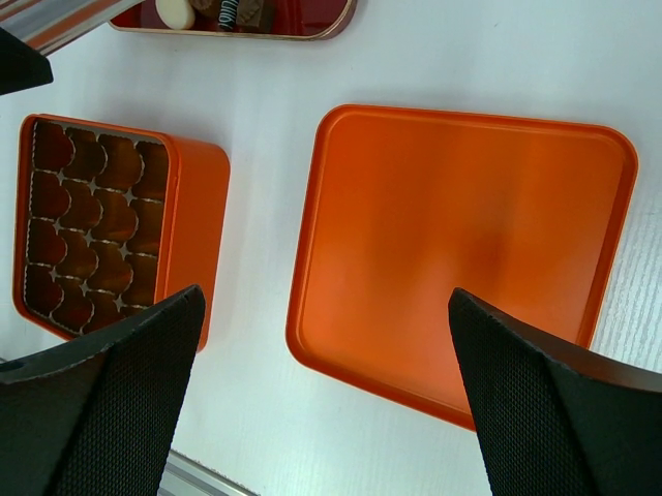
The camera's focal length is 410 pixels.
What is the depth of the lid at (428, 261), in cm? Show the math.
Real span ≈ 19.0 cm
Endpoints: (299, 241), (604, 289)
Span in pixels = √((604 − 299)² + (289 − 241)²) = 309 px
Depth = focal length × real span ÷ span in pixels = 410 × 19.0 ÷ 309 = 25.2 cm
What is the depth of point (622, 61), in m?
0.208
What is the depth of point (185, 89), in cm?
33.6
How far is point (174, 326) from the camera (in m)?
0.122
